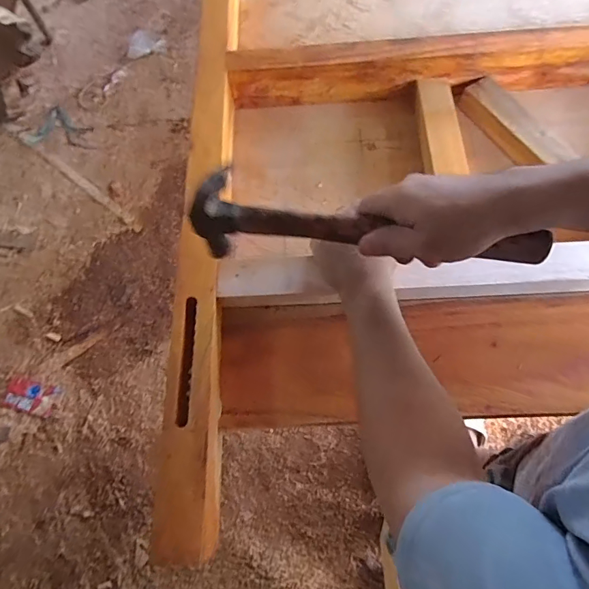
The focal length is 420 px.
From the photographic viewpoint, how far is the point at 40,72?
6.068ft

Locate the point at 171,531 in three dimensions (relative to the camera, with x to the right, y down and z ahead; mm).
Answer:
(-120, 230, 405)

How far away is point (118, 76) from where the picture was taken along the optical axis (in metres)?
1.857

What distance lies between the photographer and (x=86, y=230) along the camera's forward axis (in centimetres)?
162.2

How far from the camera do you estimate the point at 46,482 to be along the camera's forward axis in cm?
130.5

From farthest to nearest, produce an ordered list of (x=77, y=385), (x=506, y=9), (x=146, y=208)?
(x=146, y=208) > (x=77, y=385) > (x=506, y=9)

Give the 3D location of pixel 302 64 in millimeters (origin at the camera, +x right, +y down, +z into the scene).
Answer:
(12, -356, 644)

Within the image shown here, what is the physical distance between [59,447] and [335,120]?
1.301 metres

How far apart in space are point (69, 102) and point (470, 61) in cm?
175.8

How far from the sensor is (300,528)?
1222 mm

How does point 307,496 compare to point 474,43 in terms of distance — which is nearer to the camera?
point 474,43

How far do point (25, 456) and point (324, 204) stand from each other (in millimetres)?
1300

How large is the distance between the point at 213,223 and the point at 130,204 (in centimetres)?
139.4

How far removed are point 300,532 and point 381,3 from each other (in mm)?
1328

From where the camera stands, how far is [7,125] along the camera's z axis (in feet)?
5.802

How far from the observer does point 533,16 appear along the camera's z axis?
764 millimetres

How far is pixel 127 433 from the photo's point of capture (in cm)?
134.4

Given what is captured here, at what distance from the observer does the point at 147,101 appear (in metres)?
1.812

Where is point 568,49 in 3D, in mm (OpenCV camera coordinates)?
(419, -374, 635)

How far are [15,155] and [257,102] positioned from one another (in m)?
1.514

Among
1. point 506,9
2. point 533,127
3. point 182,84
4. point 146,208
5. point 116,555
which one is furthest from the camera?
point 182,84

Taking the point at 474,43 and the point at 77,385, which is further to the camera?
the point at 77,385

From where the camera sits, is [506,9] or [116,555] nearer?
[506,9]
